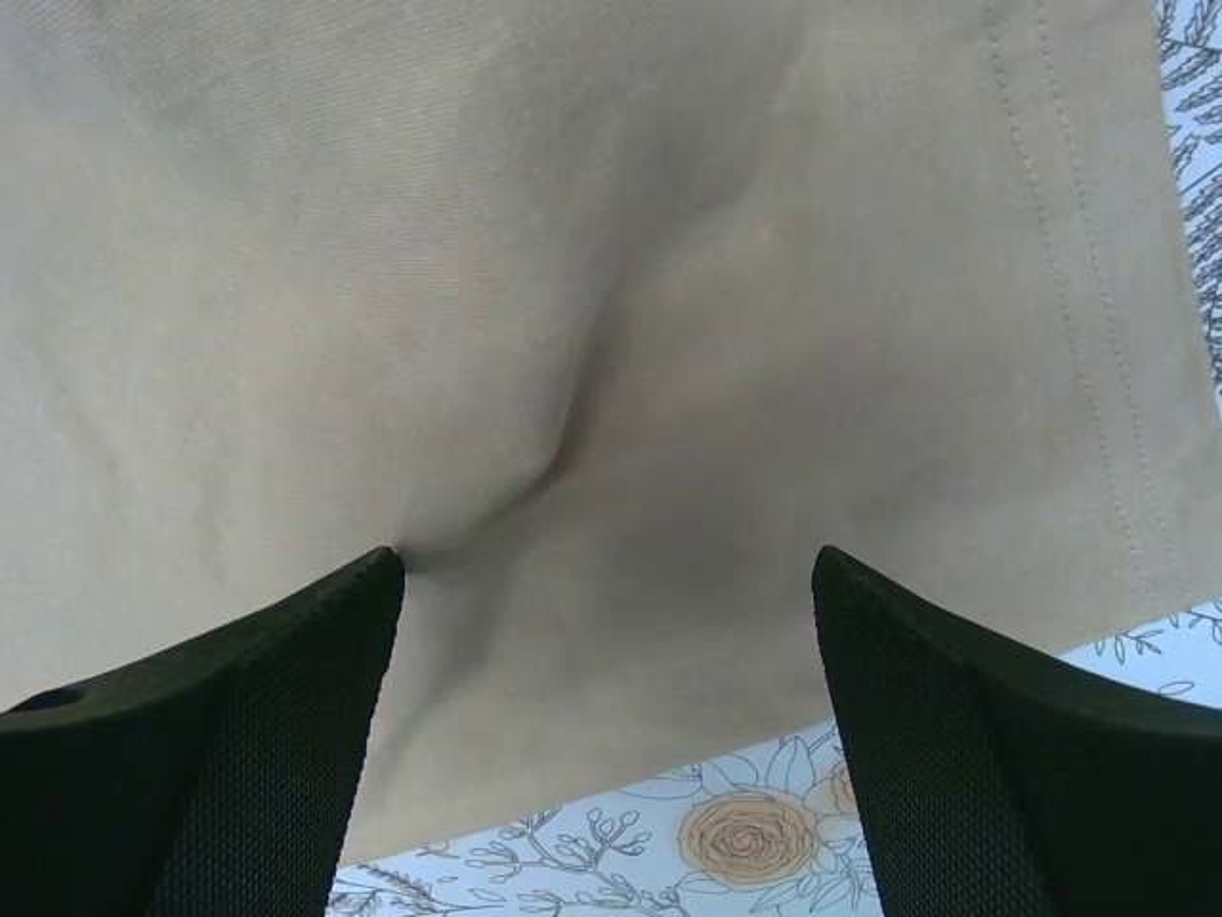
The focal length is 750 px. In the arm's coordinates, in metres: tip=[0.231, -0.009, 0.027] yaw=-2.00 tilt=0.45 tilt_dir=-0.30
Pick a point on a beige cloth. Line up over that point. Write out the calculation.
Beige cloth: pixel (608, 306)
Where the gripper would land: (611, 520)
Offset right in the image ≈ -0.001 m
Offset up in the image ≈ 0.048 m
Image right, in the arm's axes = (cos(yaw), sin(yaw)) = (cos(-2.00), sin(-2.00)) = (-0.416, -0.909)
Image up, in the arm's axes = (-sin(yaw), cos(yaw)) = (0.909, -0.416)
Move = offset right × image right + offset up × image up = -0.001 × (-0.416, -0.909) + 0.048 × (0.909, -0.416) = (0.044, -0.019) m
New position = tip + move = (0.231, -0.009) + (0.044, -0.019) = (0.275, -0.028) m
Distance to move = √(0.044² + (-0.019)²) = 0.048 m
Already lined up (within 0.02 m)? 0.048 ≥ 0.02, so no
